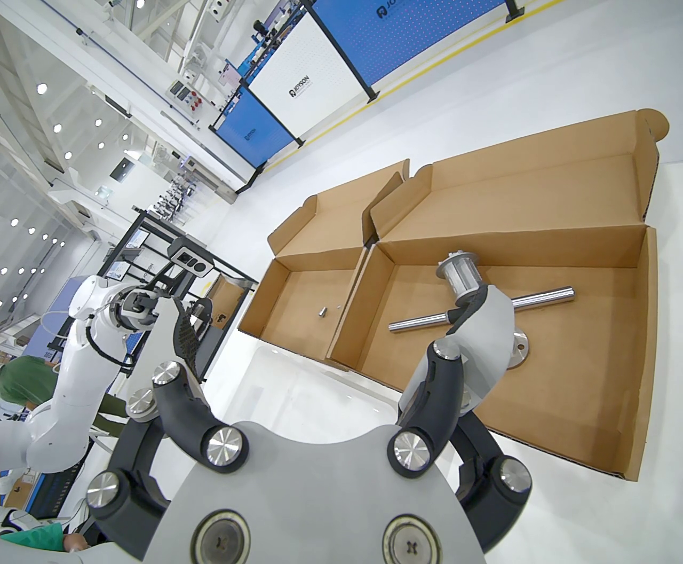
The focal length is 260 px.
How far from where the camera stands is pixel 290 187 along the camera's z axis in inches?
121.88

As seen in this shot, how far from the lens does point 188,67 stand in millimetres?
4108

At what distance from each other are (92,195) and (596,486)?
5.930 meters

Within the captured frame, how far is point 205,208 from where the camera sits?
4.411 metres

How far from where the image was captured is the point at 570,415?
23.5cm

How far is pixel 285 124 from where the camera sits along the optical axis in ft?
11.539

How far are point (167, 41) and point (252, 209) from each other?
3382 mm

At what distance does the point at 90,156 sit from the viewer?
412.6 centimetres

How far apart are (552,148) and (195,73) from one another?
18.692 feet

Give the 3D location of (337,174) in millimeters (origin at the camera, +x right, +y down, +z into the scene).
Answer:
(-17, -945, 2442)

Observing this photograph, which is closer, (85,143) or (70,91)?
(70,91)

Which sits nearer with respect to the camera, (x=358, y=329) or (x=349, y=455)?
(x=349, y=455)

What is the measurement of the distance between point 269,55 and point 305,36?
0.511m

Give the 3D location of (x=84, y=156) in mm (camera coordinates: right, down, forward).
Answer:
(-4346, -2007, 4076)

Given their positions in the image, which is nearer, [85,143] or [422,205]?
[422,205]

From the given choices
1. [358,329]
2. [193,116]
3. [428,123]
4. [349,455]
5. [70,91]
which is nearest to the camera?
[349,455]

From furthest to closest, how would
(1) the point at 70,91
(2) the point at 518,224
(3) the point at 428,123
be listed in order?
(1) the point at 70,91, (3) the point at 428,123, (2) the point at 518,224

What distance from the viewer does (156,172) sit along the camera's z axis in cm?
440.3

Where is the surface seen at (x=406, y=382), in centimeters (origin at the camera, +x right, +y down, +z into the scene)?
(9.4, 15.2, 35.8)

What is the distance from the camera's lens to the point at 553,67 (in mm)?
1377

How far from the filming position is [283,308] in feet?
2.126

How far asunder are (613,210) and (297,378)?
0.525 m

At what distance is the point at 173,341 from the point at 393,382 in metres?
0.335
